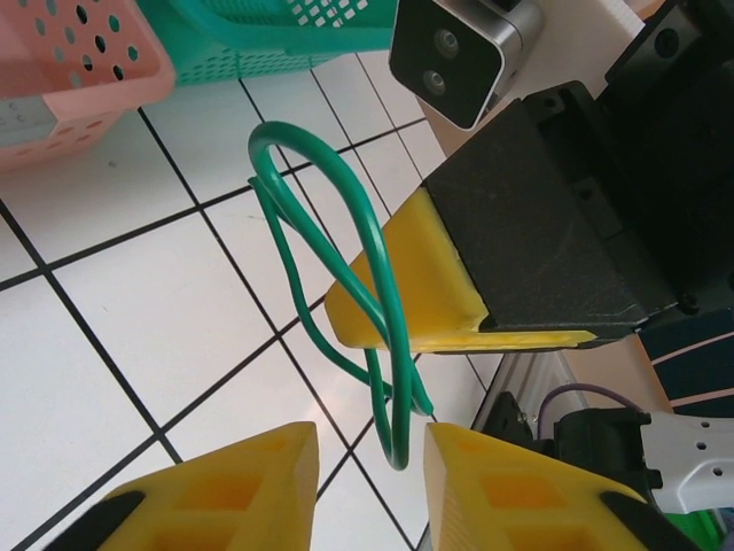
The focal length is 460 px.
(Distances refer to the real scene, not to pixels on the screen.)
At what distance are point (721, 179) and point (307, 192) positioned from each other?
1.041 ft

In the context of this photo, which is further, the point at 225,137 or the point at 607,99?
the point at 225,137

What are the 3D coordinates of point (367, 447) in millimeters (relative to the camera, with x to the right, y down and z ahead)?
(2, 128, 343)

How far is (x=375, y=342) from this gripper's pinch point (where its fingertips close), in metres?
0.024

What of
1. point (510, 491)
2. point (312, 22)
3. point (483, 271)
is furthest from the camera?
point (312, 22)

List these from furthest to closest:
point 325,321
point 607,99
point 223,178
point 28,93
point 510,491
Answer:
point 325,321 → point 223,178 → point 28,93 → point 607,99 → point 510,491

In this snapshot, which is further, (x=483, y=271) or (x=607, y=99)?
(x=607, y=99)

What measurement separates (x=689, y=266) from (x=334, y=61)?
0.444 meters

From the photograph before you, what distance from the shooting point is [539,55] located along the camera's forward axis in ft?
0.464

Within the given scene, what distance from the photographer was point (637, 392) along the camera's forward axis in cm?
67.8

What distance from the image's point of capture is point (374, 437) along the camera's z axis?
351 millimetres

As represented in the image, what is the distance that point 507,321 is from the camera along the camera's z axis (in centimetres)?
9.4

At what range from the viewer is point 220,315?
28.5cm

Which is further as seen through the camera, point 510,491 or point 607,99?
point 607,99

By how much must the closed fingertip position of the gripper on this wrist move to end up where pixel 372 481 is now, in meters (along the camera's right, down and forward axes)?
(0.004, 0.117, 0.242)

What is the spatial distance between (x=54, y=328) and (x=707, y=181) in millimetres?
256

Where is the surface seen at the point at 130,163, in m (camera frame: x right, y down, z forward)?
(-0.140, -0.069, 0.270)

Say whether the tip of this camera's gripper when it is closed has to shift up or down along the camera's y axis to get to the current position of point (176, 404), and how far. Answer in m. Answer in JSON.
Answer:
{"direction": "down", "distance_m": 0.035}

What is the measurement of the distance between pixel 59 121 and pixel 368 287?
5.54 inches

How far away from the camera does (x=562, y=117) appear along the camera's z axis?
0.386ft

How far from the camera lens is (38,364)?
0.207 meters

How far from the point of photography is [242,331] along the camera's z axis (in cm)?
29.3

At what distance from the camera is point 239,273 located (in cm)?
30.4

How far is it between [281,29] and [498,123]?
184mm

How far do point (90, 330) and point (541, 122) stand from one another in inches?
8.86

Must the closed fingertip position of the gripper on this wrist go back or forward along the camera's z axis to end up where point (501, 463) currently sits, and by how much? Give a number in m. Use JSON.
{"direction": "back", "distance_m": 0.021}

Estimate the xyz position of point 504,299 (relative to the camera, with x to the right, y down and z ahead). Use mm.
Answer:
(29, 4, 96)
